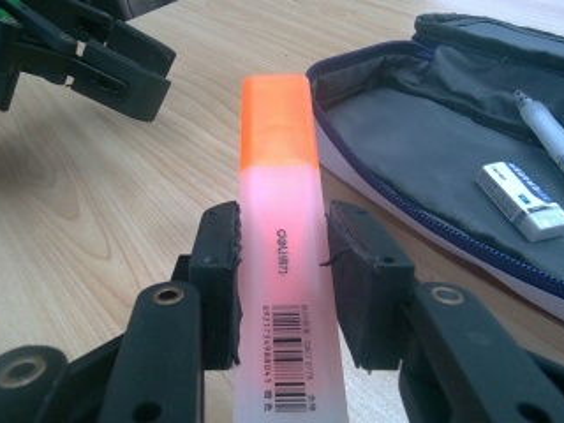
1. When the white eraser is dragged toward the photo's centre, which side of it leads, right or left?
Left
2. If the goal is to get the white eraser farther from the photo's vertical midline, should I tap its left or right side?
Left
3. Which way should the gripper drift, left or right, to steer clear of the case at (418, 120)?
Left
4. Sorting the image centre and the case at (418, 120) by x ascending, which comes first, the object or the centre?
The centre
